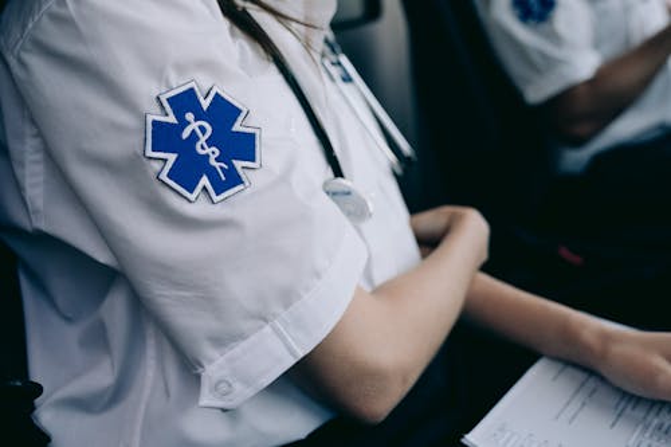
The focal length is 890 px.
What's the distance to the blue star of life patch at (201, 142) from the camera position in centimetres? 65.3 cm
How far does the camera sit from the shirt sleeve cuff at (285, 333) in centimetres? 67.7 cm
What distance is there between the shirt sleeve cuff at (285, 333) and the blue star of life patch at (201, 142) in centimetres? 15.7 cm
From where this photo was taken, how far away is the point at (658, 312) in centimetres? 91.6 cm
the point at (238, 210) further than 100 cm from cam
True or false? False
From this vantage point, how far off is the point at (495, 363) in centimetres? 90.5 cm
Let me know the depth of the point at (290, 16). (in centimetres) 80.4 cm
